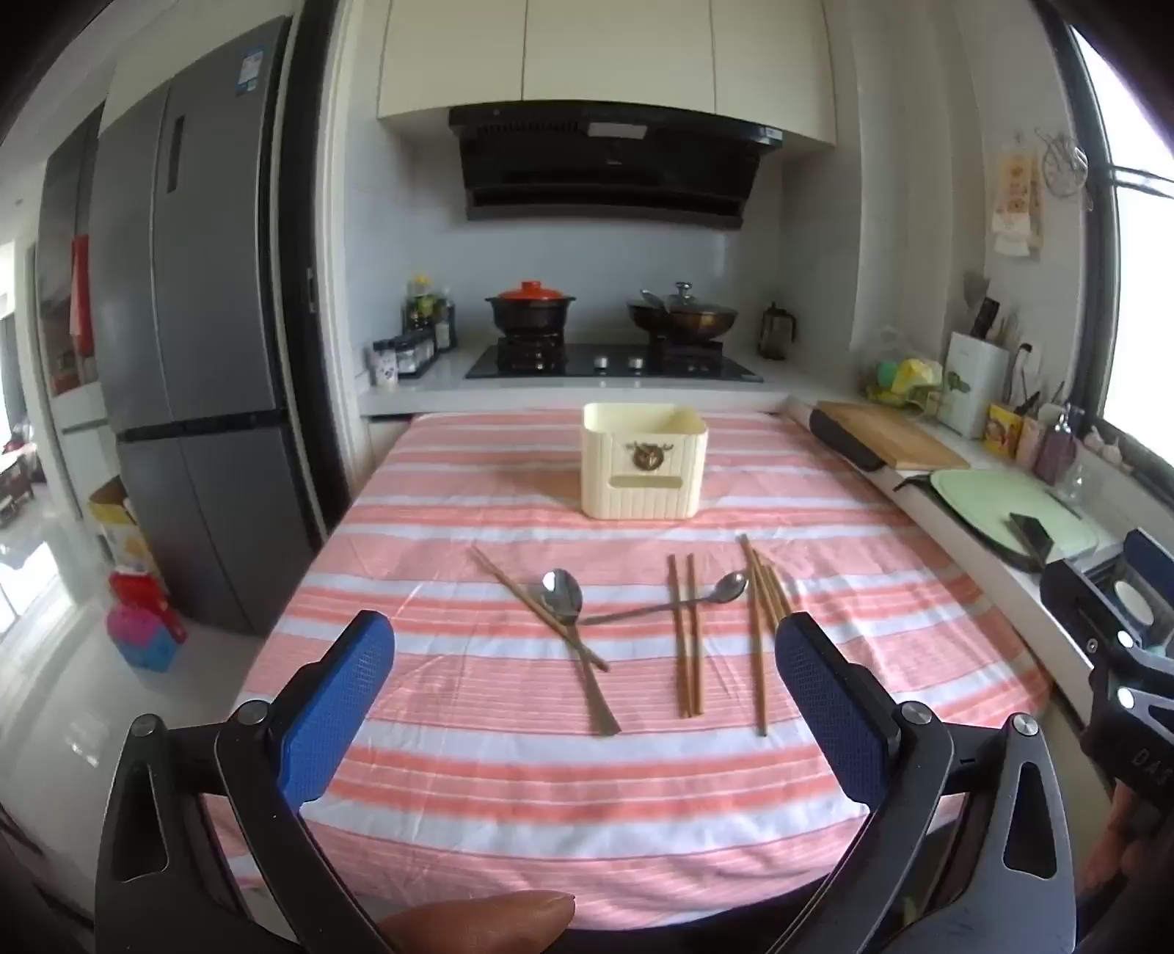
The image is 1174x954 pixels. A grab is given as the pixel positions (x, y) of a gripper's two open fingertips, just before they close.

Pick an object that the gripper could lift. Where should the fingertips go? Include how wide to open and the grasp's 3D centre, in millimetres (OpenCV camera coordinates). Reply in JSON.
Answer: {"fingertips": [[702, 577], [756, 611]], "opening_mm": 76, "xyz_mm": [157, 117, 462]}

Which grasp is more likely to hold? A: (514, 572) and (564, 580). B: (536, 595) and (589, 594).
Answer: B

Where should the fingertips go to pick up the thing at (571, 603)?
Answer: [[535, 600], [591, 597]]

